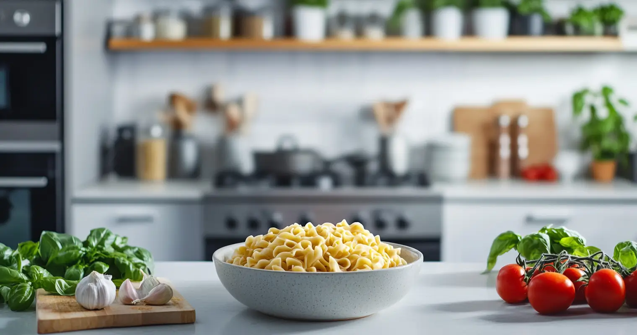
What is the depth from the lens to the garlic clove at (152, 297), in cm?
109.8
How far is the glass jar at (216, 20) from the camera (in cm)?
342.6
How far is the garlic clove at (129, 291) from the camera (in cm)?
110.9
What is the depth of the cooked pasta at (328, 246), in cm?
109.7
